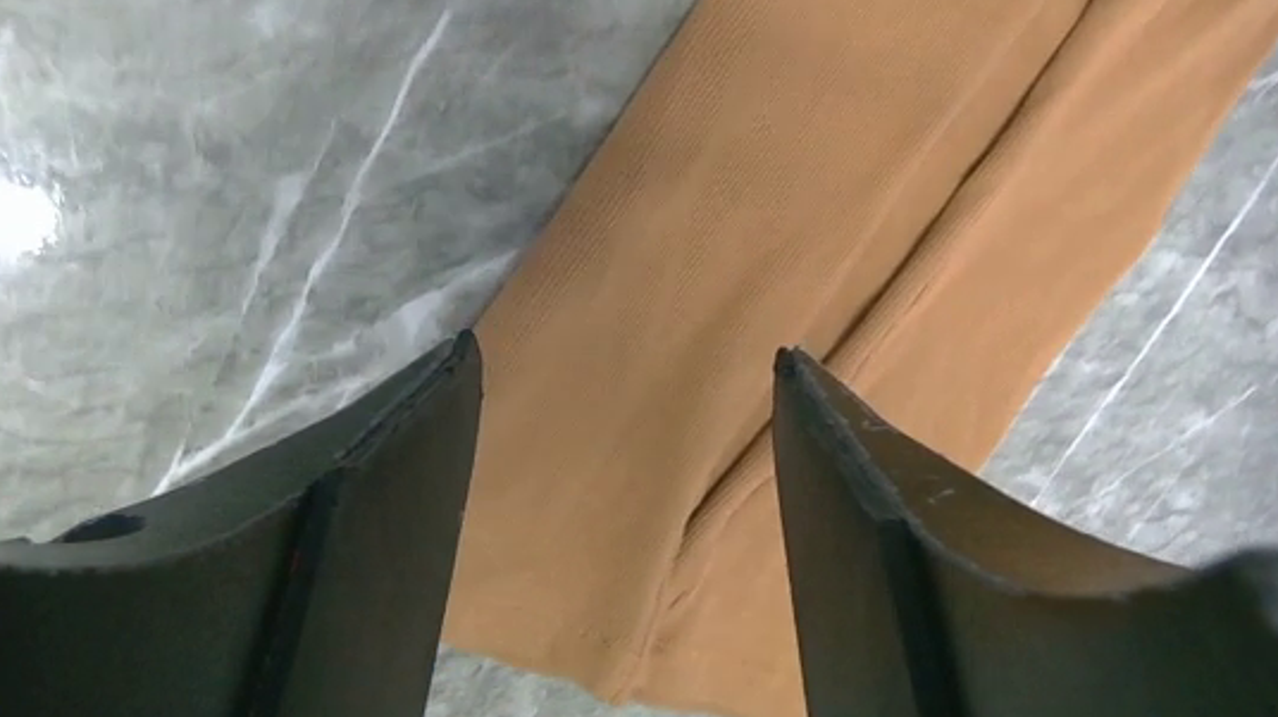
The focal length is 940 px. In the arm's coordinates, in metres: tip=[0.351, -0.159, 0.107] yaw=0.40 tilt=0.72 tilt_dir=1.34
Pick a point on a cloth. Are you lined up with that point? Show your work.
Cloth: at (938, 98)
Going straight down, the gripper lands at: (468, 220)
Gap right in the image: about 0.138 m
Gap up in the image: about 0.022 m
Image right, in the arm's axes = (cos(yaw), sin(yaw)) = (cos(0.40), sin(0.40)) = (0.921, 0.389)
Image up, in the arm's axes = (-sin(yaw), cos(yaw)) = (-0.389, 0.921)
Move = gap right * image right + gap up * image up = 0.138 * (0.921, 0.389) + 0.022 * (-0.389, 0.921) = (0.119, 0.074) m
Goal = tip + move = (0.351, -0.159) + (0.119, 0.074) = (0.470, -0.085) m
Length of the move = sqrt(0.119^2 + 0.074^2) = 0.140 m
Lined up (within 0.02 m)? 0.140 >= 0.02, so no
